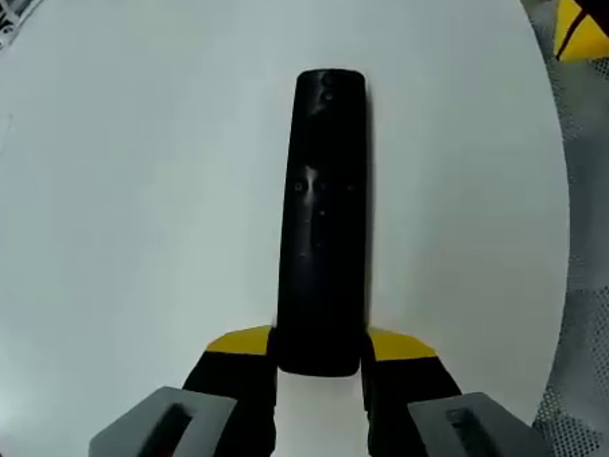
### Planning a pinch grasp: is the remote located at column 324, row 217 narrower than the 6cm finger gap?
yes

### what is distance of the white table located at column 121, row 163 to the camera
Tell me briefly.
I'd estimate 15.3cm.

